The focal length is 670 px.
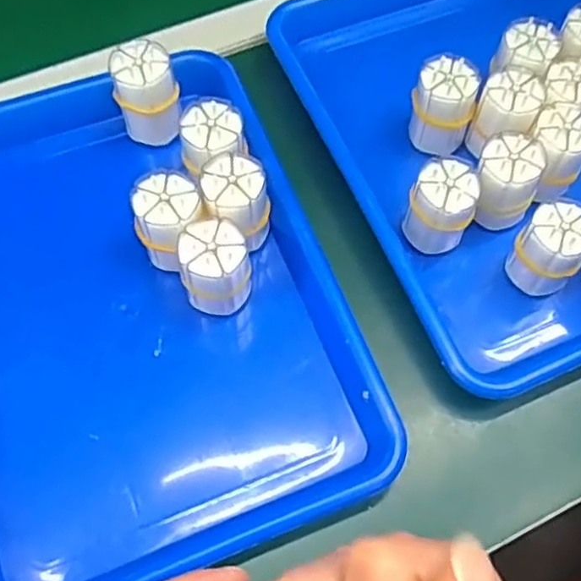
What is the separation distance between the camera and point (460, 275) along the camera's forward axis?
17.51 inches

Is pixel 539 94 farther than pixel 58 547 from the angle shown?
Yes

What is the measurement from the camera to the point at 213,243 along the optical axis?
38.4cm

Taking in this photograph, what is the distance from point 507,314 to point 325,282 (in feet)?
0.403

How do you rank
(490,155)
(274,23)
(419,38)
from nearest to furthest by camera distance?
(490,155) < (274,23) < (419,38)

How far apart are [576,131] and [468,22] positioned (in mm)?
196

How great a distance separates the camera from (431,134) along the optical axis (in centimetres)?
46.5

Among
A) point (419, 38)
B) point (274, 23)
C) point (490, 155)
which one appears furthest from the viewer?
point (419, 38)

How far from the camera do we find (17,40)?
80.6 cm

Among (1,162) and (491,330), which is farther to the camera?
(1,162)

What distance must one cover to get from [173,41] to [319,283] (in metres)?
0.234

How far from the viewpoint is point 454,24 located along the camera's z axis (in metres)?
0.565

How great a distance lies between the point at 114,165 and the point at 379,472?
0.289 meters

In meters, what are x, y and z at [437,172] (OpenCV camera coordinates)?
(0.089, -0.071, 0.404)

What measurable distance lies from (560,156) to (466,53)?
20.0 centimetres

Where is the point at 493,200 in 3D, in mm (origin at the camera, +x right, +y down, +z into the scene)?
(129, -57, 425)

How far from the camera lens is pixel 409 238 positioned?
0.447 metres

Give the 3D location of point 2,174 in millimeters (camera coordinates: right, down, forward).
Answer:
(-197, -79, 479)

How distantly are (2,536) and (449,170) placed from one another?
32.8cm

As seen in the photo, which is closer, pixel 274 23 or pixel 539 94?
pixel 539 94

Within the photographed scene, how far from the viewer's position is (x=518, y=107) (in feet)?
1.409

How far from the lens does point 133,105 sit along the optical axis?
450 mm

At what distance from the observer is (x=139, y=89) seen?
440 millimetres
